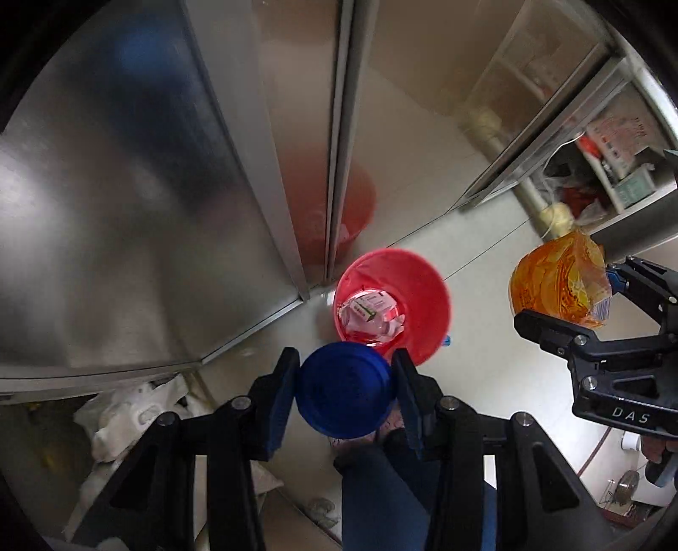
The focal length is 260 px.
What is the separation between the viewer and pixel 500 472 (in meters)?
0.054

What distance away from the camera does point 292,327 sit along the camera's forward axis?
65.6 cm

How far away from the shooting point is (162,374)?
0.390m

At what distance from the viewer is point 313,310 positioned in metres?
0.669

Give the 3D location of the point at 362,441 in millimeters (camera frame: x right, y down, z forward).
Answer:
(51, 391, 565)

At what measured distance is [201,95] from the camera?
0.067 m

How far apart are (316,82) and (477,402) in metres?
0.829

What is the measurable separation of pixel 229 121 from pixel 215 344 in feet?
1.720

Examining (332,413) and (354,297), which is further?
(354,297)

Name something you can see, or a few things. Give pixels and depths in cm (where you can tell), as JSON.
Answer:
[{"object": "crumpled wrapper", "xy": [369, 314], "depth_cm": 62.9}, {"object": "red bin", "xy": [394, 305], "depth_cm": 65.7}, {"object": "round blue cup", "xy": [344, 390], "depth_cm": 10.0}, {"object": "open cabinet", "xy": [602, 170]}]

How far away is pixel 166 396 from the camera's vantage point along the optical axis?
0.405 metres

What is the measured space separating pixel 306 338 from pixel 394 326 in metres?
0.227

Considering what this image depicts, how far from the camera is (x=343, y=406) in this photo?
9.9 cm

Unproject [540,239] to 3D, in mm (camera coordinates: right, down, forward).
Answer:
(777, -180, 791)

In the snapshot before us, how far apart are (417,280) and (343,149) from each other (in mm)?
397

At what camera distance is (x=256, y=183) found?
0.140 metres

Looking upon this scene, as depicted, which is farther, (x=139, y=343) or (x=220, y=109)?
(x=139, y=343)

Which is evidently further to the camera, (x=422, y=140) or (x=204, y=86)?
(x=422, y=140)
